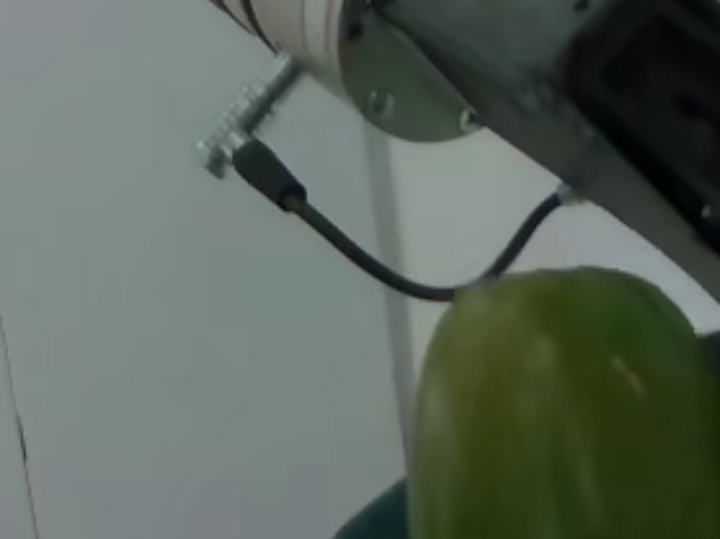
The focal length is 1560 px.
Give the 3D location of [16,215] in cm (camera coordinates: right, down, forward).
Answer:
(-34.7, -5.5, 156.7)

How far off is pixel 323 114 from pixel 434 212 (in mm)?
198

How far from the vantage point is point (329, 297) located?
5.363 feet

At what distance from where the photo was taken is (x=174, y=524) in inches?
65.13

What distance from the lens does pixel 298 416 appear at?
1.655m

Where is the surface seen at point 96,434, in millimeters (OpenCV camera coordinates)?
(-276, 173, 1619)

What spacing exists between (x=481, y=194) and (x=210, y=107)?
373mm

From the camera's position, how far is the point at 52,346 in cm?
159.5

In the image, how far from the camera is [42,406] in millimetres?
1602

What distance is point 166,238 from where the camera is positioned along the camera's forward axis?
1598 millimetres

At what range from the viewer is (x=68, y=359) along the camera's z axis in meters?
1.600

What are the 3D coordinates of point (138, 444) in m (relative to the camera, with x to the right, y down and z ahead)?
(-0.234, 0.185, 1.630)

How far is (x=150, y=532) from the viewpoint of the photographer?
165.0 centimetres

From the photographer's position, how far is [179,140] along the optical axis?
1.584 meters
